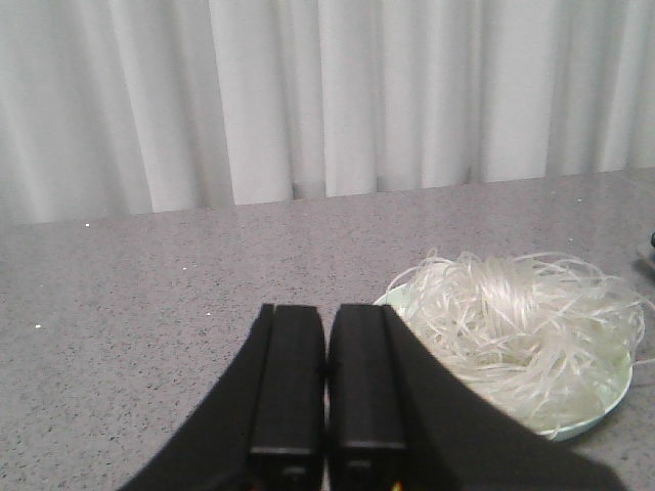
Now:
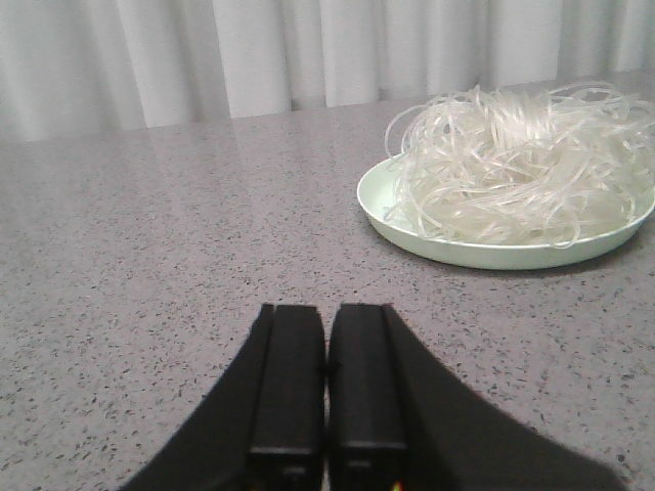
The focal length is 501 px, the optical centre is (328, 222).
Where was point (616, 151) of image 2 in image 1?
[594, 334]
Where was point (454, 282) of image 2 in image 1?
hidden
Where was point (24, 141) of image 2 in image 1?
[32, 221]
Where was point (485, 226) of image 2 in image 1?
hidden
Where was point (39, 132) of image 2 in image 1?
[48, 212]
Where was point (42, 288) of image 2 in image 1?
[64, 438]
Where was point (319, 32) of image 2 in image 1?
[321, 126]
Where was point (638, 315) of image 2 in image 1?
out of view
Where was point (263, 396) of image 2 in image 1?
on the gripper
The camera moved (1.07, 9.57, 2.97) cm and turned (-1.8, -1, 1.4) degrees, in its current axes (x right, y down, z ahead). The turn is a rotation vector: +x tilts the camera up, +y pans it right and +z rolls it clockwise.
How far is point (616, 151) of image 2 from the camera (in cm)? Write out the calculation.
Match in image 1: (594, 334)
Lens distortion: small
Without the rotation = (594, 334) rotated by (1.8, 1, -1.4) degrees = (606, 312)
Parallax in y = 312 - 151 = 161 px
Pixels from centre = 312 - 222 = 90 px
Depth = (focal length * move down - pixels from centre * move ahead) / parallax = (501 * 9.57 - 90 * 2.97) / 161 = (4794.57 - 267.3) / 161 = 4527.27 / 161 = 28.1 cm
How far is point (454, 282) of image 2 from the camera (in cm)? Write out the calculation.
Match in image 1: hidden, so can't triangulate
Depth by eye ≈ 26.9 cm
